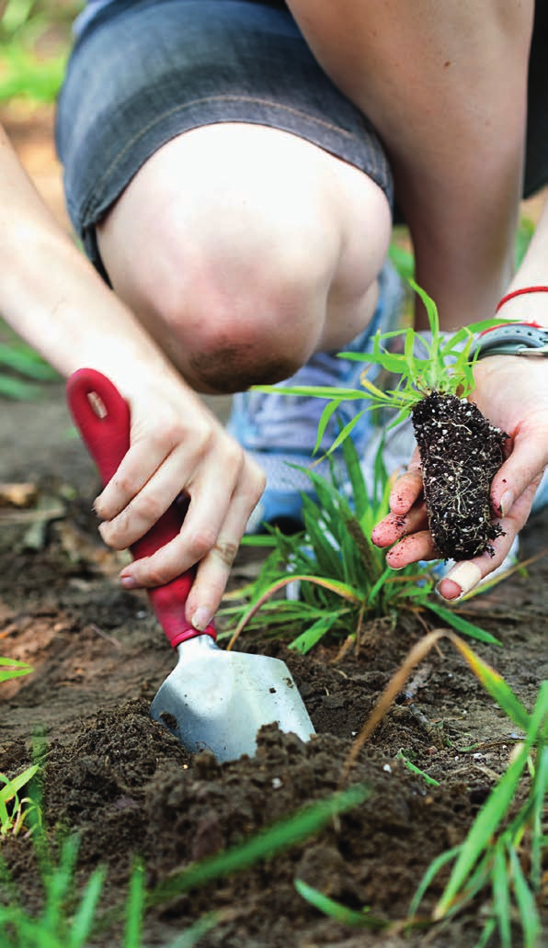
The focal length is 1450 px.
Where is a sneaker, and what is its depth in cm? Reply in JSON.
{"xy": [300, 418], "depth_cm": 89.7}
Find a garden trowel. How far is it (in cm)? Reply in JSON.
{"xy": [203, 668], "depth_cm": 60.5}
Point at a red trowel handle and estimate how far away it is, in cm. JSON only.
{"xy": [108, 460], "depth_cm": 63.8}
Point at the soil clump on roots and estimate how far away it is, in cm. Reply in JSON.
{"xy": [457, 473], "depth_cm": 61.4}
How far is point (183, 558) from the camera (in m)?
0.625
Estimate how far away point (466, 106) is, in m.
0.751
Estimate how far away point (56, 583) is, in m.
0.880
